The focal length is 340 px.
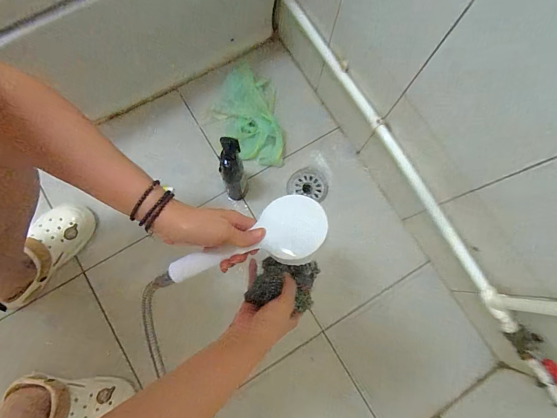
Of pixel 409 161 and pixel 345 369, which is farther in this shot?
pixel 345 369

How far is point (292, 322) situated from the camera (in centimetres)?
45.2

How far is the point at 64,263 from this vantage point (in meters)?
0.763

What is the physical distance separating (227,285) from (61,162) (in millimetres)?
508

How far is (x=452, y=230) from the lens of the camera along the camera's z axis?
623 mm

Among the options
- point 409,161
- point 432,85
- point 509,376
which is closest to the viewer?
point 432,85

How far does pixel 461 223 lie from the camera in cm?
60.2

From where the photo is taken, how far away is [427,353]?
0.771 metres

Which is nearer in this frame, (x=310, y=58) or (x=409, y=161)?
(x=409, y=161)

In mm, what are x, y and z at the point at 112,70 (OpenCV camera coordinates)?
(-329, -275, 673)

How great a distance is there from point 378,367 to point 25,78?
2.714 feet

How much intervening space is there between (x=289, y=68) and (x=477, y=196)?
0.529 metres

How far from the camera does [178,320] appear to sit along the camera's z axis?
75.8 cm

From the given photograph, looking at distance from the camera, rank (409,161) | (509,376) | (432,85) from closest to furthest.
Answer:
1. (432,85)
2. (409,161)
3. (509,376)

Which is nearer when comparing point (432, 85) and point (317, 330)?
point (432, 85)

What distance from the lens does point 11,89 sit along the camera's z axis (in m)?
0.300

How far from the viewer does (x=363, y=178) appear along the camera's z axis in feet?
2.741

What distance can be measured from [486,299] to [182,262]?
0.525 meters

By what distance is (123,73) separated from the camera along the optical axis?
2.241 feet

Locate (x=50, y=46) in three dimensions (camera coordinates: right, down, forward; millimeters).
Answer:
(-415, -297, 618)

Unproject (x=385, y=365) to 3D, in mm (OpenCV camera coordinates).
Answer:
(248, 364, 788)

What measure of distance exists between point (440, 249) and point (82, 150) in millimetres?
735

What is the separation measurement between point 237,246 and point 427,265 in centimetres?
56.0
